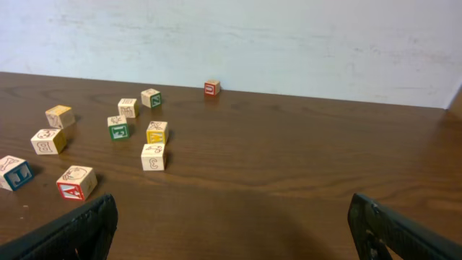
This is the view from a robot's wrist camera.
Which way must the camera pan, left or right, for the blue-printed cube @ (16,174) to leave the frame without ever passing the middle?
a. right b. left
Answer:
a
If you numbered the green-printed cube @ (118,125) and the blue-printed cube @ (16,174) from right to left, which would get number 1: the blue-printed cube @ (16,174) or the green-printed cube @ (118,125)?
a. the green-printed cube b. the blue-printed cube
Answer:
a
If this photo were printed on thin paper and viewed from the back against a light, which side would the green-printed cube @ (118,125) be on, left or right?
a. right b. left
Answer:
a
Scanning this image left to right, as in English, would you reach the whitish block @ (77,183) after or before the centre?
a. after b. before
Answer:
b
